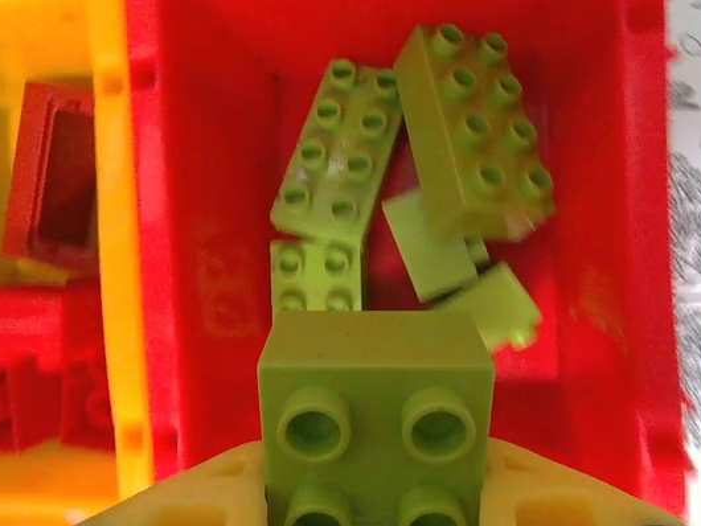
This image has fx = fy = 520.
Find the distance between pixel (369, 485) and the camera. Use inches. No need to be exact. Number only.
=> 3
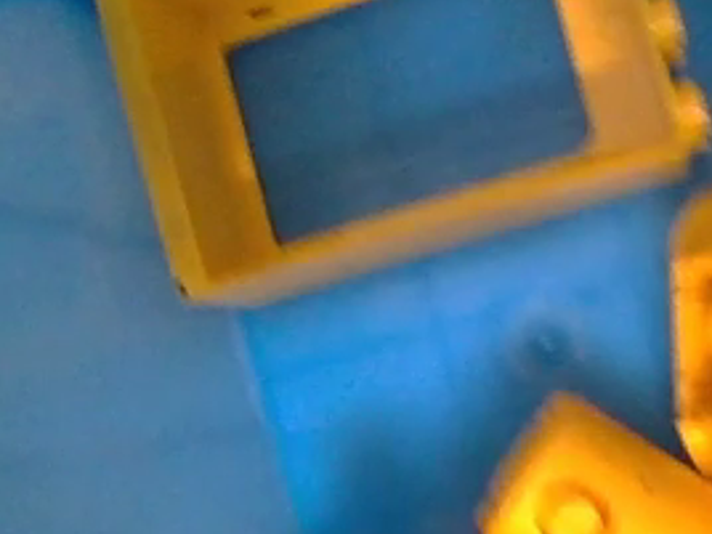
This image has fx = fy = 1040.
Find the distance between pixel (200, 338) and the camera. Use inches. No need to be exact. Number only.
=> 8
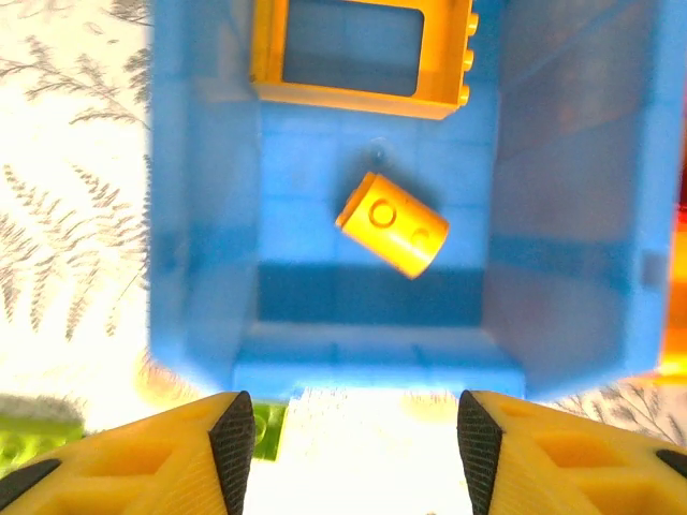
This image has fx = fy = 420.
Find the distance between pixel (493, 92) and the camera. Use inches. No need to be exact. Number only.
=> 9
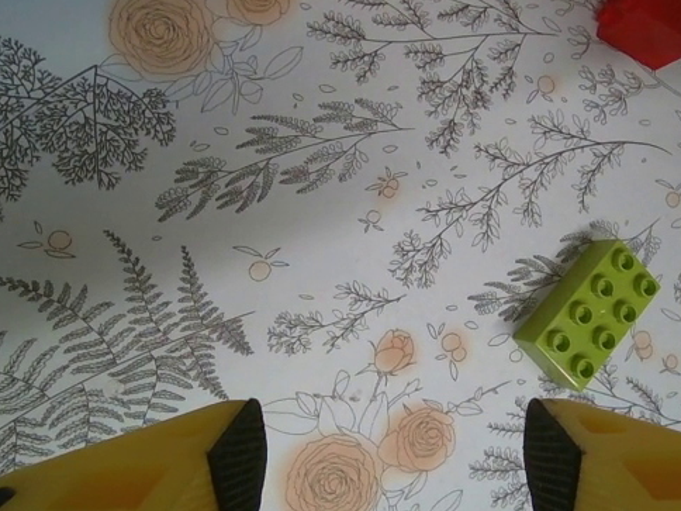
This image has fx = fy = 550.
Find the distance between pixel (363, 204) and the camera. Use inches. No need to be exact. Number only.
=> 9
